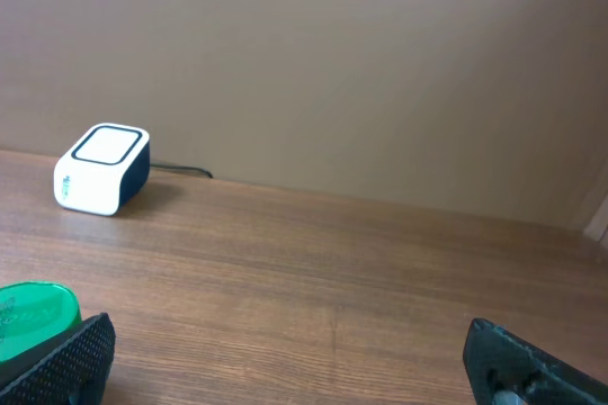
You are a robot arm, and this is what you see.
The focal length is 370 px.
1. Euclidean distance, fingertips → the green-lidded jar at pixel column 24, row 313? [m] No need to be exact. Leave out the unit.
0.20
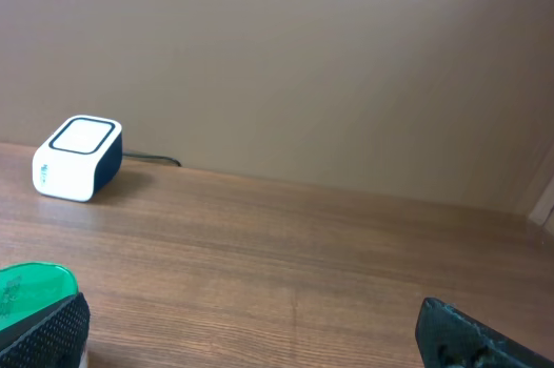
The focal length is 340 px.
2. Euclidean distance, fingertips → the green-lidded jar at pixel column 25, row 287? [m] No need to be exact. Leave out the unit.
0.20
